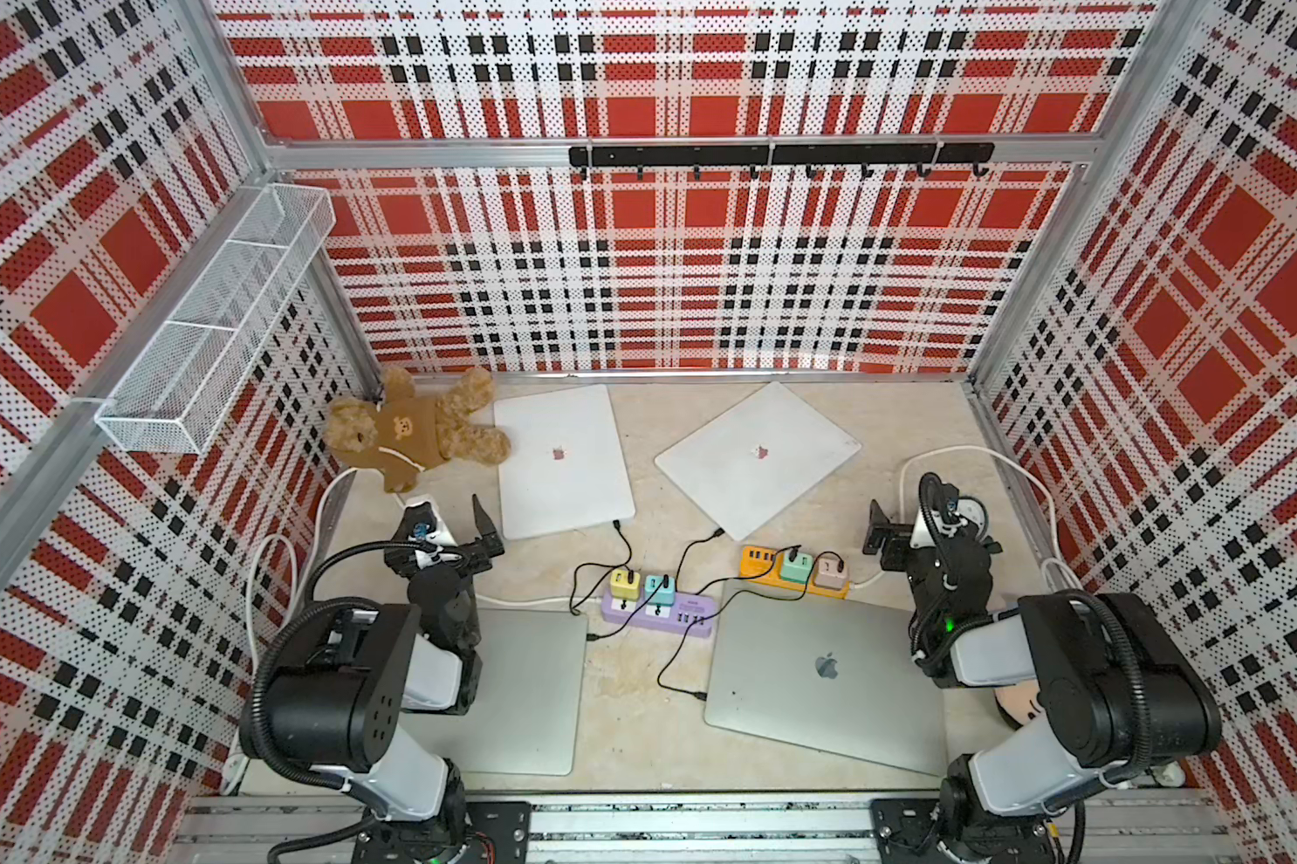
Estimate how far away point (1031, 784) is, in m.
0.568
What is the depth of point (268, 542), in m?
0.936
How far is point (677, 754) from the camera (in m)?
0.817
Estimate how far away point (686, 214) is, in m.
1.025
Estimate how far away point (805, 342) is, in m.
1.250
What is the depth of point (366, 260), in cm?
106.9
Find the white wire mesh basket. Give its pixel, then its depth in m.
(174, 395), 0.695 m
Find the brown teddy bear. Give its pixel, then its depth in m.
(401, 432), 1.047 m
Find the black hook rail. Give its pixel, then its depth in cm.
(697, 157), 89.7 cm
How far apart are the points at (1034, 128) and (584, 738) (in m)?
1.039
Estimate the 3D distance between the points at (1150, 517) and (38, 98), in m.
1.340
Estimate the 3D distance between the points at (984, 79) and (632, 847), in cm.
107.2
